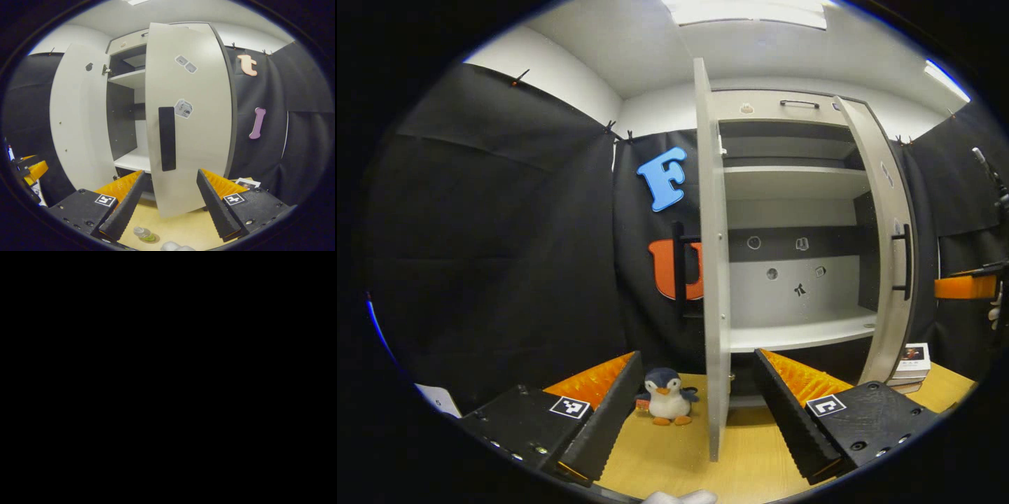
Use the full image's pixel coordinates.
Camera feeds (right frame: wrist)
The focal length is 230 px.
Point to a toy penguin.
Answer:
(668, 397)

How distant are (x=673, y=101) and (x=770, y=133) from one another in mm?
1276

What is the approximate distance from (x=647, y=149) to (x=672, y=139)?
13.3cm

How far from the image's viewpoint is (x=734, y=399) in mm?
452

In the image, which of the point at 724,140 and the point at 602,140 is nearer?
the point at 724,140

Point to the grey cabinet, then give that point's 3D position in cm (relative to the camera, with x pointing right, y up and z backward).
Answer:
[796, 335], at (28.8, -22.9, -43.7)

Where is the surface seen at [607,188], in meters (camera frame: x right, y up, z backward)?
(-0.306, 0.332, -0.975)

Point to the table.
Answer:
[671, 454]

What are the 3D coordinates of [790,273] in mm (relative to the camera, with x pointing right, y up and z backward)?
(364, -78, -626)

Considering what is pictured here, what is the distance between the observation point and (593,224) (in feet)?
2.92

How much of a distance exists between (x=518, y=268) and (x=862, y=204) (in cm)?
111.7

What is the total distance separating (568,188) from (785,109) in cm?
77.6

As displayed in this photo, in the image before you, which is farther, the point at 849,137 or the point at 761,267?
the point at 761,267

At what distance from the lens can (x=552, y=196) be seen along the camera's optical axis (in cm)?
70.3

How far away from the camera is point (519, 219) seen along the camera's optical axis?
0.59 meters

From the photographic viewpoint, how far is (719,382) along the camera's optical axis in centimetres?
18.8

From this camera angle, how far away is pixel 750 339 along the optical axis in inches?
18.08

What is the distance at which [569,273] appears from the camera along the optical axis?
776 mm

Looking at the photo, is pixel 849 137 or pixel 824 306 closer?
pixel 849 137

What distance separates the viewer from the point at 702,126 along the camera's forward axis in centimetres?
20.4
